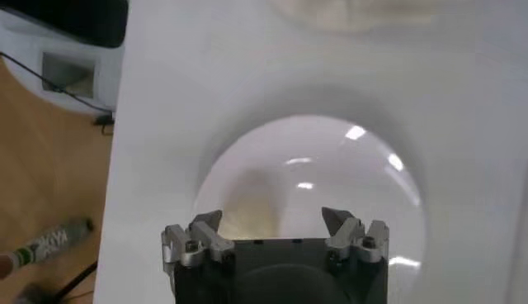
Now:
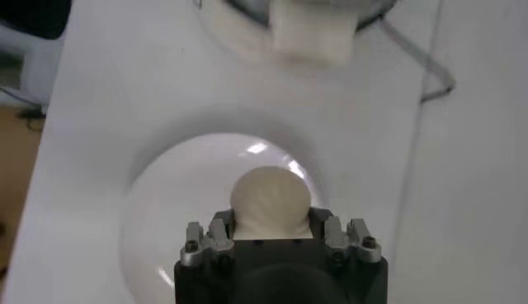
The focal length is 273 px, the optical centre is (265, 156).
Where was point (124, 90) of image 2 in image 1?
[186, 82]
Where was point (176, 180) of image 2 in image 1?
[248, 176]
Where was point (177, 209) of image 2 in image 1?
[251, 208]
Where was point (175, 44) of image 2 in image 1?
[236, 25]
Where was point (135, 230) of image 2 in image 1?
hidden
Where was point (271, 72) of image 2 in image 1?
[346, 43]
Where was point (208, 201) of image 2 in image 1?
[284, 198]
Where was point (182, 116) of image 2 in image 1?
[249, 104]
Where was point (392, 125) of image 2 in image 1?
[507, 92]
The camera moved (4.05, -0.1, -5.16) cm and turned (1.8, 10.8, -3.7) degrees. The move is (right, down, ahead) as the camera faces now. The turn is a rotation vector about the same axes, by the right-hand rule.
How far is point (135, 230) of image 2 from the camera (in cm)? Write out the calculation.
In image 1: hidden, so can't triangulate
Depth by eye: about 39.3 cm
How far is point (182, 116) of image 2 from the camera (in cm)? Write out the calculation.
In image 1: (249, 104)
Lens distortion: small
With the camera's turn undone = (249, 104) rotated by (-1.8, -10.8, 3.7) degrees = (200, 109)
Shift in x = 200 - 182 = 18 px
Pixels from centre = 200 - 265 = -65 px
Depth = (focal length * move right - pixels from centre * move ahead) / shift = (273 * 4.05 - (-65) * (-5.16)) / 18 = (1105.65 - 335.4) / 18 = 770.25 / 18 = 42.8 cm
